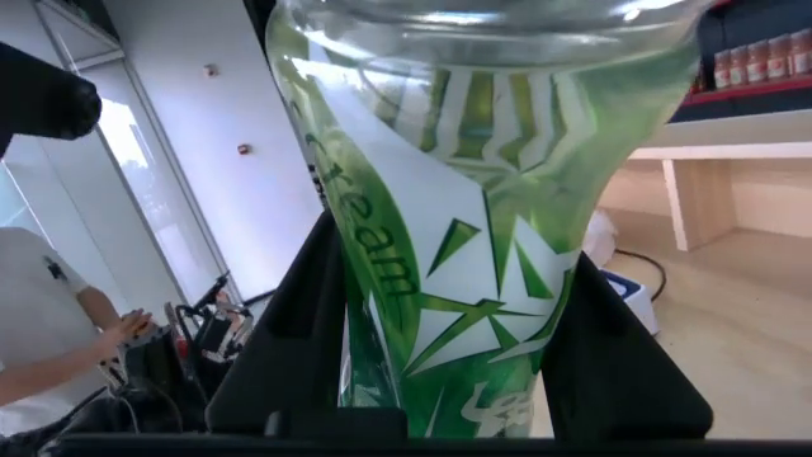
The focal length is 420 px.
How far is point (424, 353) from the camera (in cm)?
8.8
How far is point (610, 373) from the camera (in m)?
0.074
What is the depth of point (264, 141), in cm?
386.6
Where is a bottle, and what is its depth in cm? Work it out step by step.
Pixel: (779, 43)
Edge pixels: (778, 37), (778, 79)
Apparent size = 79 − 37 = 42 px
Real size ≈ 17.1 cm
Depth = focal length × real size ÷ apparent size = 420 × 17.1 ÷ 42 = 171.0 cm
